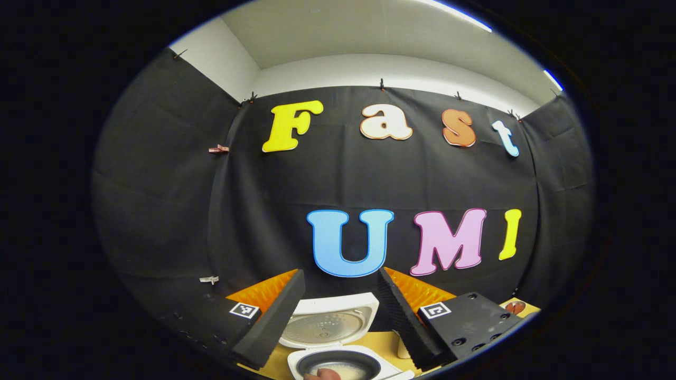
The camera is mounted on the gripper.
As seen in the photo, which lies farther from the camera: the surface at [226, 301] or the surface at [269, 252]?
The surface at [269, 252].

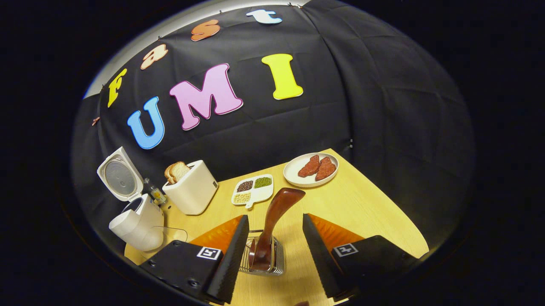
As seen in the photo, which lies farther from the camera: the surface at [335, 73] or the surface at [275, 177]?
The surface at [335, 73].

